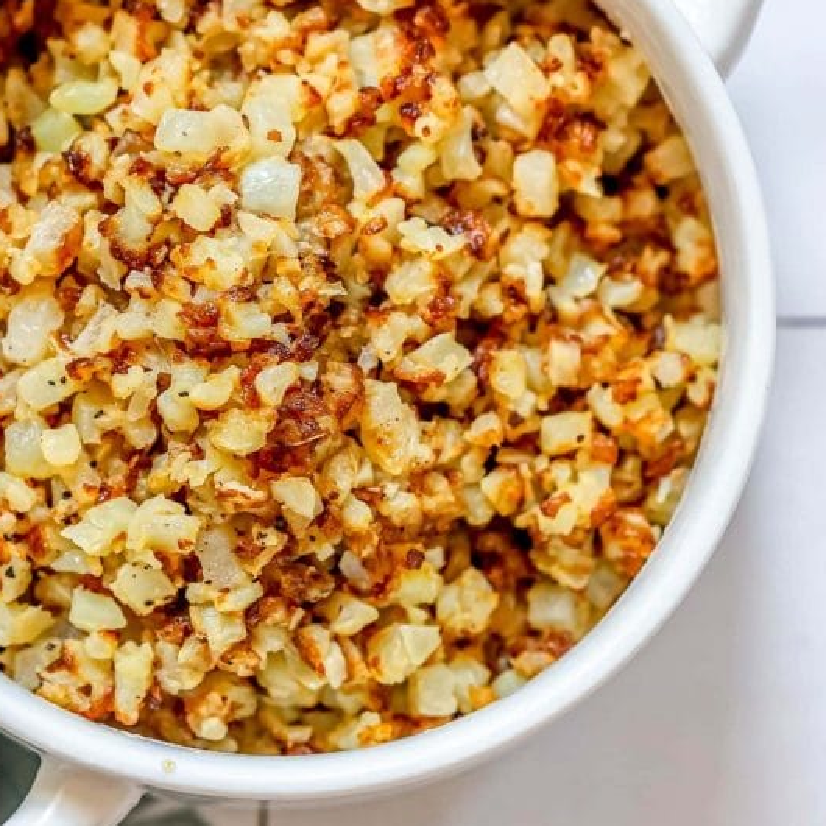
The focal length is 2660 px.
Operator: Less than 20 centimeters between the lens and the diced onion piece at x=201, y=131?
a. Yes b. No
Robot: b.
